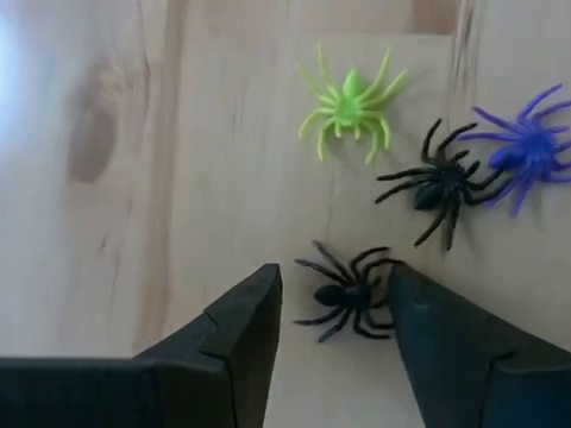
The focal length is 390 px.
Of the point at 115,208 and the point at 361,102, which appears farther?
the point at 115,208

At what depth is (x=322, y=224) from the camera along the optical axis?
0.368ft

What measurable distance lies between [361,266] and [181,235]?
0.057 metres

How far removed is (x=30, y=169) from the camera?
137 millimetres

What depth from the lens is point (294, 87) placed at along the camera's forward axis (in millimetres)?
115

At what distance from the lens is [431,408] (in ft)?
0.258

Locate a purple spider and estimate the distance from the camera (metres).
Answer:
(529, 146), 0.098 metres

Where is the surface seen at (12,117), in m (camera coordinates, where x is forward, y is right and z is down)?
(0.139, -0.096, -0.034)

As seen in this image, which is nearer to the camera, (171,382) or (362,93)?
(171,382)

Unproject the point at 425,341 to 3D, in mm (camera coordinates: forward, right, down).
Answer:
(80, 30, 27)

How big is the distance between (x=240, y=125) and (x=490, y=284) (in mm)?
85

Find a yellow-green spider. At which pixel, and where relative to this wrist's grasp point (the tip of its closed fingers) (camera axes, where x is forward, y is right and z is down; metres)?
(350, 108), offset (0.001, 0.003, -0.050)

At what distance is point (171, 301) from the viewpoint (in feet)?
0.406

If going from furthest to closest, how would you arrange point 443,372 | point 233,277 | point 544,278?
point 233,277 > point 544,278 > point 443,372

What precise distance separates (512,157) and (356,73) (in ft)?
0.158

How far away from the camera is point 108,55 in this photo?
0.427ft

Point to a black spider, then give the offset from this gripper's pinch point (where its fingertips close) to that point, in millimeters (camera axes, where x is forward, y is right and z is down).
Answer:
(345, 293), offset (1, 1, 3)

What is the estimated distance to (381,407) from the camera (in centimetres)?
10.7

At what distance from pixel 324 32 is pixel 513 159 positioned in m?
0.064

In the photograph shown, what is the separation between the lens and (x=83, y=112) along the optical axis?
0.132 meters
